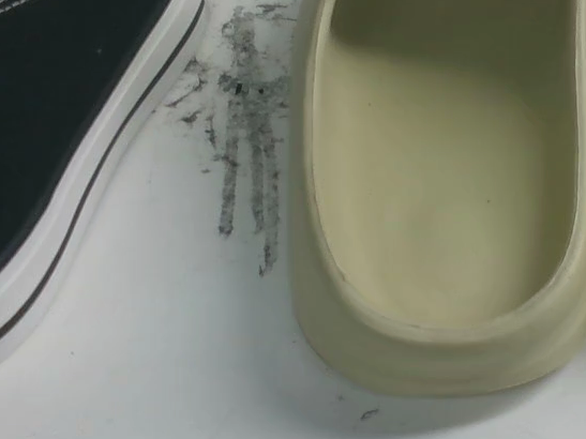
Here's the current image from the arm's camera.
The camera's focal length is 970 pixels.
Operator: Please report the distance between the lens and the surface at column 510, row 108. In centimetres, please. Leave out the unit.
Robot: 32.8
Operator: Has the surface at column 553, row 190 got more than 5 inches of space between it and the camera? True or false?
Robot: true
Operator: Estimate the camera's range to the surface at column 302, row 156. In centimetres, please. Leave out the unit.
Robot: 29.7
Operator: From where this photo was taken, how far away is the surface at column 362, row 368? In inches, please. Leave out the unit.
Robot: 11.3
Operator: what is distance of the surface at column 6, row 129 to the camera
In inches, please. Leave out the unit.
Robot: 11.9
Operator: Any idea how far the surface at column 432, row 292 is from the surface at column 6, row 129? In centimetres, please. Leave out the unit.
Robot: 13.4
